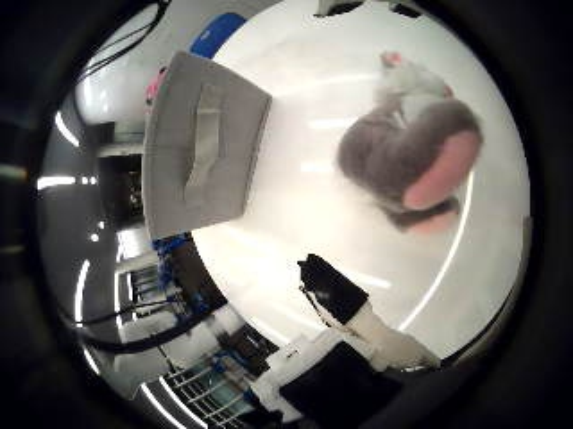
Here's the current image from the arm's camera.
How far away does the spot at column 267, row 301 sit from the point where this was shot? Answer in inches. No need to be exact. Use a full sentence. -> The distance from the camera to the spot at column 267, row 301 comes out to 10 inches.
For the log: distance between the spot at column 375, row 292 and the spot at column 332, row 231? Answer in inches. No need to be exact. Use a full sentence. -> The distance separating the spot at column 375, row 292 and the spot at column 332, row 231 is roughly 4 inches.
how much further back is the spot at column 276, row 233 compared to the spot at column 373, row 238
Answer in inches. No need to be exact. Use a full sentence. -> Depth-wise, the spot at column 276, row 233 exceeds the spot at column 373, row 238 by 3 inches.
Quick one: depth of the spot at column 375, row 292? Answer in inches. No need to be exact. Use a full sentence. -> The distance between the lens and the spot at column 375, row 292 is 5 inches.
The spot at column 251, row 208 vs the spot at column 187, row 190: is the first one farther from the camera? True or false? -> true
